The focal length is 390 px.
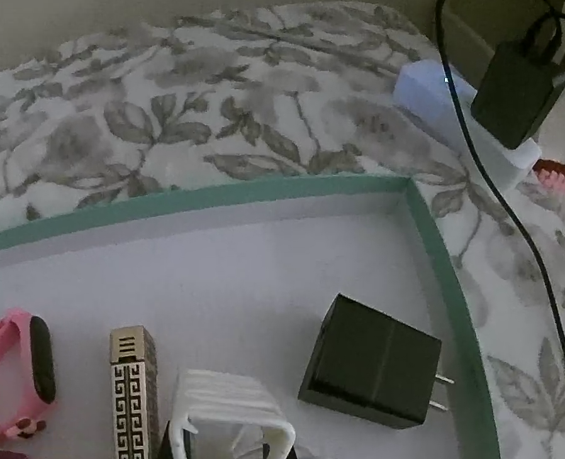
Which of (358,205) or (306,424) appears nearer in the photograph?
(306,424)

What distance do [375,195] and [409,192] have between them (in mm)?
19

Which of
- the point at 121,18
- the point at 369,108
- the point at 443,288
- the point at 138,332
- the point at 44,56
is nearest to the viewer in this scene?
the point at 138,332

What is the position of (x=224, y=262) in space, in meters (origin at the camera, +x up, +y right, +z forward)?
(-0.017, -0.029, 0.194)

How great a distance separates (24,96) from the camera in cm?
29.4

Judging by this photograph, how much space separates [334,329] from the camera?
146mm

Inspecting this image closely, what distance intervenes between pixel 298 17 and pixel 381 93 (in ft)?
0.493

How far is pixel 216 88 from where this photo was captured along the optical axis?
0.284 metres

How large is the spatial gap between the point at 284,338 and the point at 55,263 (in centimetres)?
13.2

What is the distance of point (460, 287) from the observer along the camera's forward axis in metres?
0.163

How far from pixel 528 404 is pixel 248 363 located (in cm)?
15.4

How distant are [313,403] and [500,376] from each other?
105 mm

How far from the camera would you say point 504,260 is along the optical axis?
212 millimetres

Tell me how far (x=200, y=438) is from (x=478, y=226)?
0.208 metres

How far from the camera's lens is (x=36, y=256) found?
189 mm

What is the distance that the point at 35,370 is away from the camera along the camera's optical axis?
13.7 cm

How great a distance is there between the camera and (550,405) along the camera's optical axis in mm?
163

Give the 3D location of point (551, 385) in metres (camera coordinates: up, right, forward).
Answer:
(-0.073, 0.158, 0.170)

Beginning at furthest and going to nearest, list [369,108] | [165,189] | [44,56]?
1. [44,56]
2. [369,108]
3. [165,189]

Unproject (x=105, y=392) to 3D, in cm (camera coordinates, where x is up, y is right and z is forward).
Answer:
(-7.2, -8.1, 15.2)

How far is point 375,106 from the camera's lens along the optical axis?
281 millimetres

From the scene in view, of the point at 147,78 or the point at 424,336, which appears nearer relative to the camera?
the point at 424,336

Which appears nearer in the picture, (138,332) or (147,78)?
(138,332)
